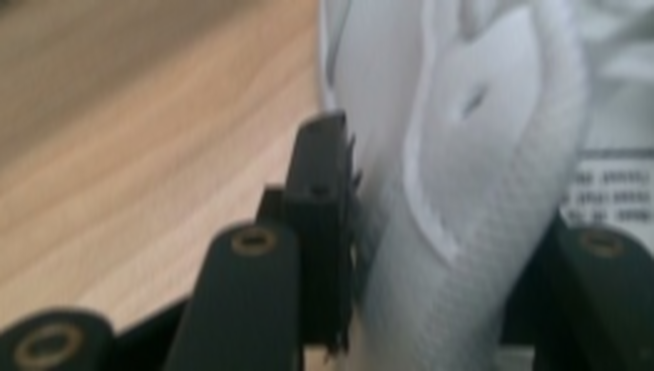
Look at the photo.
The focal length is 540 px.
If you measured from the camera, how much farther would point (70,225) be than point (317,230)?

Around 84 millimetres.

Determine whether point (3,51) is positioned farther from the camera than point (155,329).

Yes.

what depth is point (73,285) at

Around 160 millimetres.

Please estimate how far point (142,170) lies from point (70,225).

Around 26 millimetres.

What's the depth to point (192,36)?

Around 183 millimetres.

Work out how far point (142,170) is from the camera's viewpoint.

Around 170 millimetres.

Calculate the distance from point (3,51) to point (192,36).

Around 63 millimetres.

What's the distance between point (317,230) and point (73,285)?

Around 108 millimetres.

